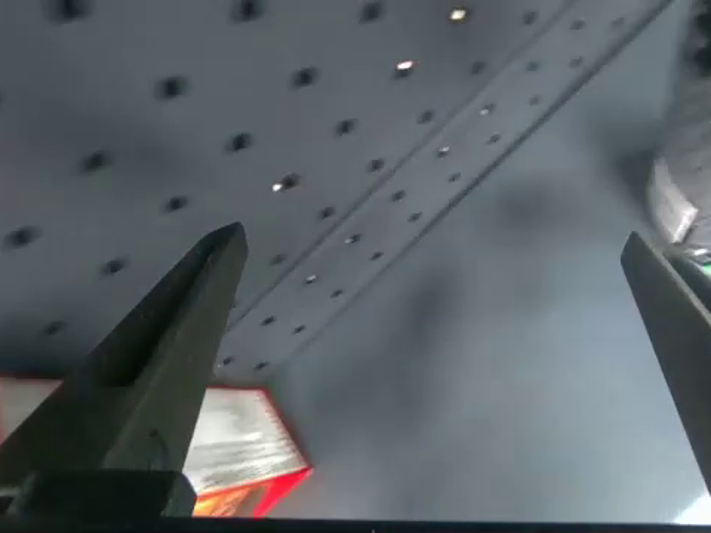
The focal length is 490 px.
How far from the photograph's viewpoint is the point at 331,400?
22.9 centimetres

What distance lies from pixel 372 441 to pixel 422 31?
0.546 ft

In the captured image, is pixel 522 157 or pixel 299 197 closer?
pixel 299 197

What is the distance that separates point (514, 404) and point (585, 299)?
5.4 centimetres

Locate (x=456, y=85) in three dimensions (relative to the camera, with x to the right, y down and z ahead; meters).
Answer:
(0.036, -0.064, 0.170)

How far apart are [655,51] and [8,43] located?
24.1 cm

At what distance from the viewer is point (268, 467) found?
0.654 feet

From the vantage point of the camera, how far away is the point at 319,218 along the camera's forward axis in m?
0.179

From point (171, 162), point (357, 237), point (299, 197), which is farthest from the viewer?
point (357, 237)

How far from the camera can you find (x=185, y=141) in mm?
126

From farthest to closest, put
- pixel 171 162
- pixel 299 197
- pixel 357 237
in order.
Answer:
pixel 357 237 → pixel 299 197 → pixel 171 162

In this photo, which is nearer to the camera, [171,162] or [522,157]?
[171,162]

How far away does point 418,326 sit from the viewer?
223 mm

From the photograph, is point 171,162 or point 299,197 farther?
point 299,197

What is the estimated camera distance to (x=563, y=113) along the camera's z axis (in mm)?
222

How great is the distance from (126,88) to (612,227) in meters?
0.187

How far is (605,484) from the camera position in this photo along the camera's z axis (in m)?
0.177

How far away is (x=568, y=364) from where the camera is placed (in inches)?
7.65

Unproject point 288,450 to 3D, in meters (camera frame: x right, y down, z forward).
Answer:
(-0.030, 0.082, 0.218)

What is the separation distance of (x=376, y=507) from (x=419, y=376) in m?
0.059

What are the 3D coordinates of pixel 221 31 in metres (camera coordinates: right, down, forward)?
(-0.030, -0.052, 0.111)

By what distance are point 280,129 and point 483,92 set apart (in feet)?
0.282

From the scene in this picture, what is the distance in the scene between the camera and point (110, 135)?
4.46 inches
